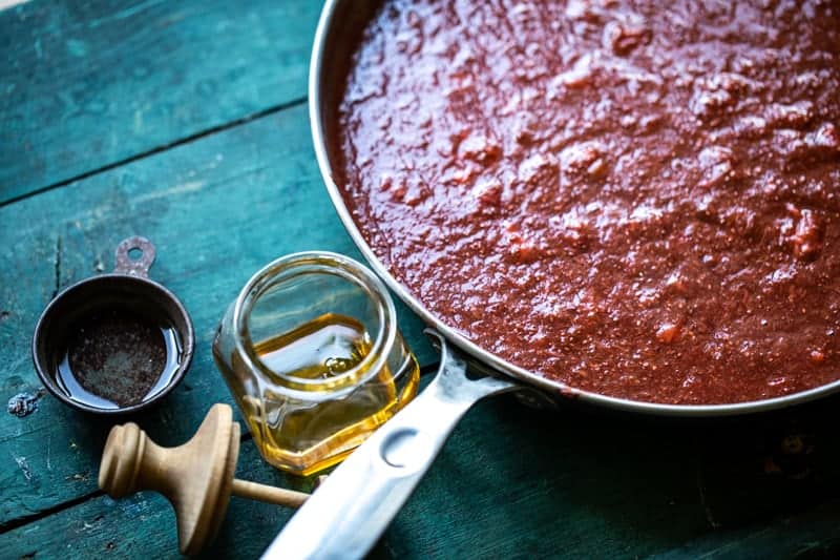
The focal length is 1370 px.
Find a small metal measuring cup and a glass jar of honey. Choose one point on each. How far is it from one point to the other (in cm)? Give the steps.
Small metal measuring cup: at (114, 337), depth ≈ 54.6 cm
Glass jar of honey: at (314, 359), depth ≈ 53.4 cm
Gap across the image ≈ 8.1 cm
Depth gap = 54.6 − 53.4 = 1.2 cm
Straight-line distance = √(gap across the image² + depth gap²) = √(8.1² + 1.2²) = 8.2 cm
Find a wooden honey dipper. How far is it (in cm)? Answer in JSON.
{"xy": [187, 474], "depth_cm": 49.1}
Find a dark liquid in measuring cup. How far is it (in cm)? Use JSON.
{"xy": [118, 358], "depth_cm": 54.2}
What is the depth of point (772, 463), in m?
0.539
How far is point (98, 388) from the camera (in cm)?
53.7
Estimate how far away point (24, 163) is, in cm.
59.6
